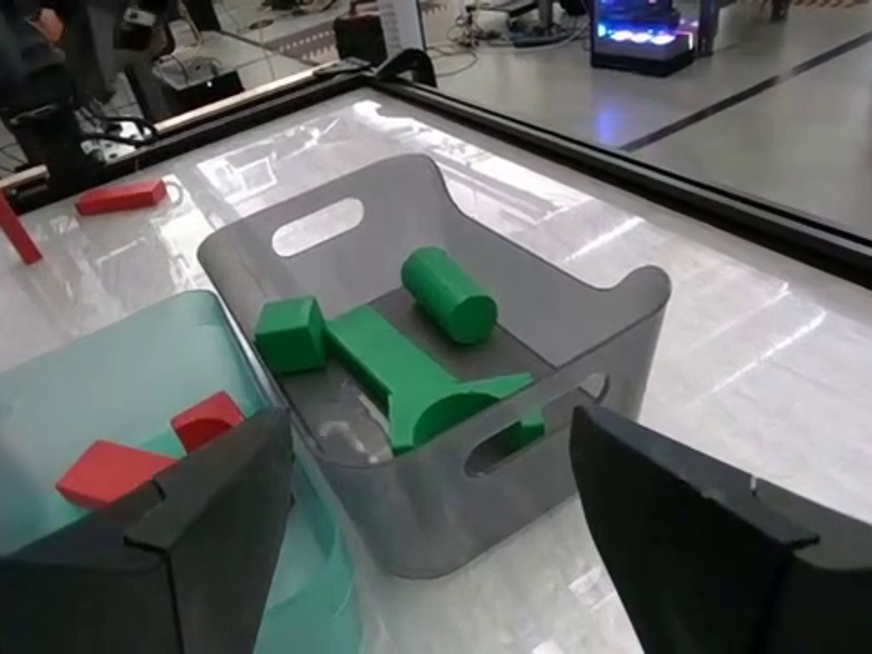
Check the distance from my fingertips to the grey handled tray at (440,500). Use mm.
Answer:
90 mm.
At what distance from the camera does the translucent teal tray at (104,389) appear (mm)?
Answer:
292 mm.
left/right distance from the fingertips to the translucent teal tray at (104,389)
Use mm.
Answer:
Left by 149 mm.
